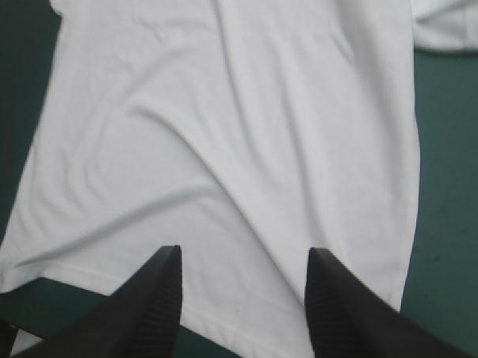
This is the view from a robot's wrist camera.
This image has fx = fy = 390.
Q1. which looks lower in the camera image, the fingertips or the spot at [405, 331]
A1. the spot at [405, 331]

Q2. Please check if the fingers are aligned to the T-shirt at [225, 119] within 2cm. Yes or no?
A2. no

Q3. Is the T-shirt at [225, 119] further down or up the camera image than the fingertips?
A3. up

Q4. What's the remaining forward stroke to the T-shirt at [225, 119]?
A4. 32.8cm

